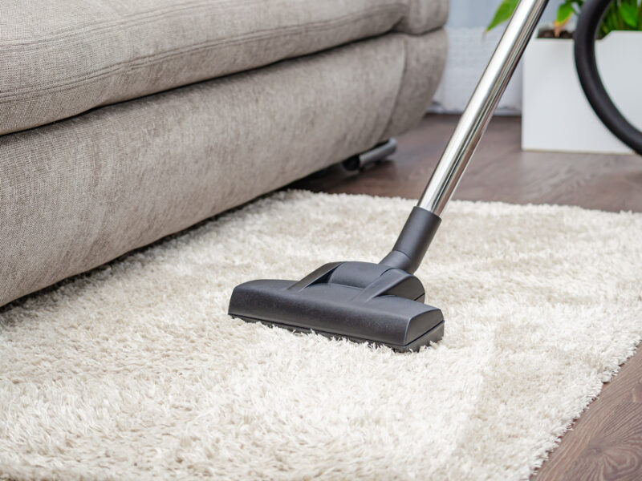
From the viewpoint of this photo, the vacuum cleaner floor nozzle located at <346, 305> is 1.3 meters away.
The estimated depth of the black rubber hose connector located at <413, 240> from the camera is 1.4 meters.
The depth of the sofa leg located at <370, 155> is 2.4 meters.
